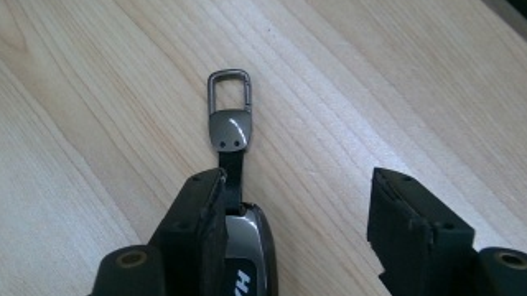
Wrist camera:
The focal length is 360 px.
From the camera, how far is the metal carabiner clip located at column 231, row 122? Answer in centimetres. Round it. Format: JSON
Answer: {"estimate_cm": 17}
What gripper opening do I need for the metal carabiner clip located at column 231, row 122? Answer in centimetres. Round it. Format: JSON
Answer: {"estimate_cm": 2}
